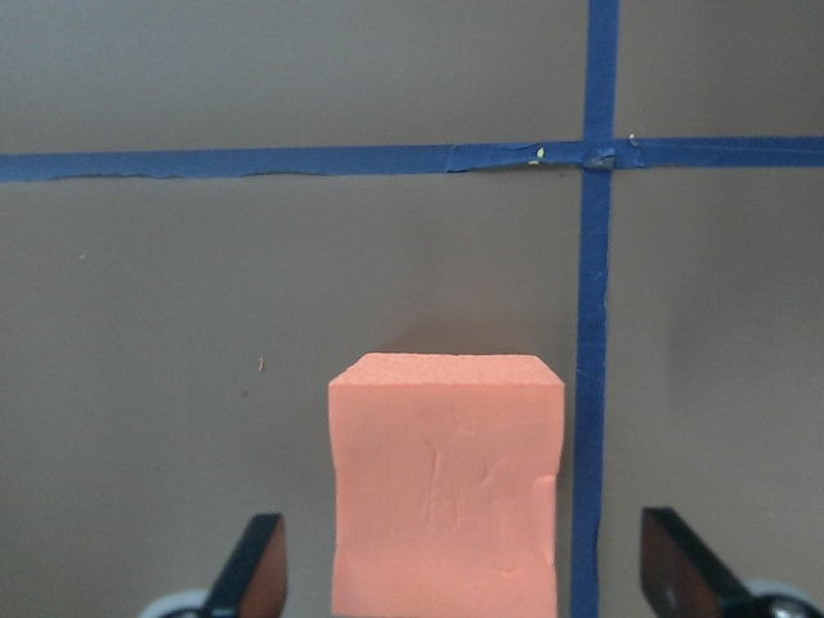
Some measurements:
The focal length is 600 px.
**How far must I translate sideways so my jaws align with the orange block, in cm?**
0.4 cm left.

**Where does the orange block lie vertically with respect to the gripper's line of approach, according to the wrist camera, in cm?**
2.6 cm up.

